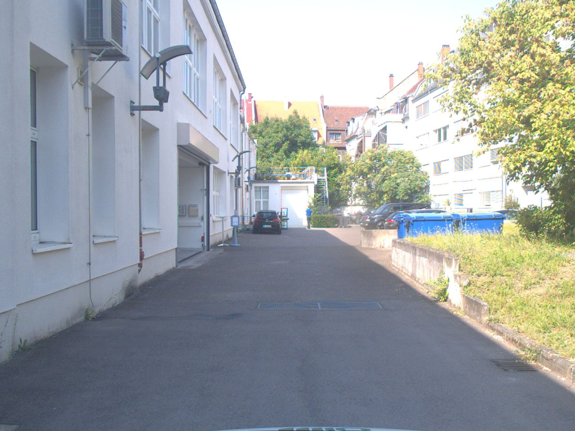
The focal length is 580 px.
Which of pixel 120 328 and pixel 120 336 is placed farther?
pixel 120 328

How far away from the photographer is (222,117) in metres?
27.9

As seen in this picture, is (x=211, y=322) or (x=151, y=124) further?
(x=151, y=124)

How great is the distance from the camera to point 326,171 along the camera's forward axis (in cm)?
6279

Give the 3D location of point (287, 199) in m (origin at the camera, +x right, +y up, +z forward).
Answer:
(0.00, 1.36, 52.29)

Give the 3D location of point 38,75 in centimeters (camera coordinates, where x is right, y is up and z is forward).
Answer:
(-329, 176, 769)

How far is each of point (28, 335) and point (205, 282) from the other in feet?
20.8

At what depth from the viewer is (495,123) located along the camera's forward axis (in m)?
10.7

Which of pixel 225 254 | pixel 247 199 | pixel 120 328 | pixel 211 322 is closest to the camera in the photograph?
pixel 120 328

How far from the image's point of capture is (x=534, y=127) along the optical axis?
10576mm

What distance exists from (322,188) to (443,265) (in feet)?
171

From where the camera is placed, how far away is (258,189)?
171ft

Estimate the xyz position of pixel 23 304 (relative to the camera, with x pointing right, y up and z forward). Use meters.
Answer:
(-2.89, -0.93, 6.38)

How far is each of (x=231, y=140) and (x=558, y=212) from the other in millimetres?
23798

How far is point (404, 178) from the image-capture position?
55697mm

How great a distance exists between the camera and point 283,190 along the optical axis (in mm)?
52281

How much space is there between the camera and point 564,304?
7.64 metres

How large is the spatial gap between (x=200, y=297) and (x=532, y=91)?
7.90m

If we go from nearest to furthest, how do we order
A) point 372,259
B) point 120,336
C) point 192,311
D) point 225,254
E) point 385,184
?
1. point 120,336
2. point 192,311
3. point 372,259
4. point 225,254
5. point 385,184

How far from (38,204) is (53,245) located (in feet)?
1.80

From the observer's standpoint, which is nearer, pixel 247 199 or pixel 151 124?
pixel 151 124

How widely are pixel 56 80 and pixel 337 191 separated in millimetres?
55507

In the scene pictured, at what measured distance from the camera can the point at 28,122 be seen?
6.51 metres
